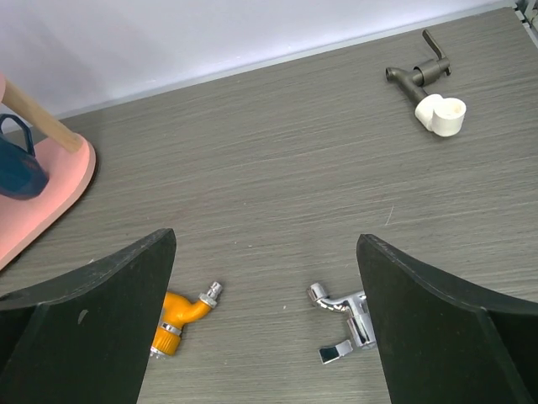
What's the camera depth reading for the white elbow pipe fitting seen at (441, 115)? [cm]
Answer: 38.0 cm
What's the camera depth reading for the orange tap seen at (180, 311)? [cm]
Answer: 38.4 cm
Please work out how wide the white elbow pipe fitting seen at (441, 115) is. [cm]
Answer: 4.0 cm
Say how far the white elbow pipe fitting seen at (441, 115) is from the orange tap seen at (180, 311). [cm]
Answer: 38.1 cm
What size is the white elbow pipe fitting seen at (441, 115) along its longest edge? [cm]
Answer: 6.0 cm
